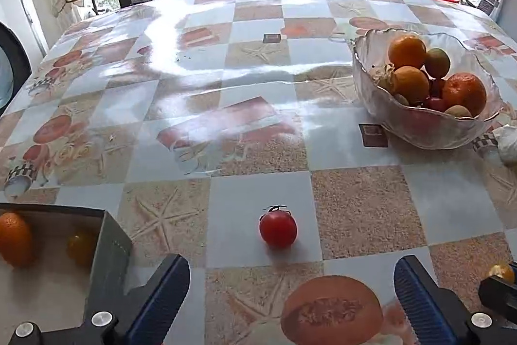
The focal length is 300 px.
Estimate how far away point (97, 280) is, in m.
0.118
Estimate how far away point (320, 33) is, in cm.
31.9
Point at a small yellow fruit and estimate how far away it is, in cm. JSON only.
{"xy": [81, 249], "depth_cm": 14.1}
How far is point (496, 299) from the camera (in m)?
0.123
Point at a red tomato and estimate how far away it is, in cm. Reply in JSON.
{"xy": [278, 227], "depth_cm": 15.6}
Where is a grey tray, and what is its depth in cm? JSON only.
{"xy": [112, 247], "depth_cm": 13.8}
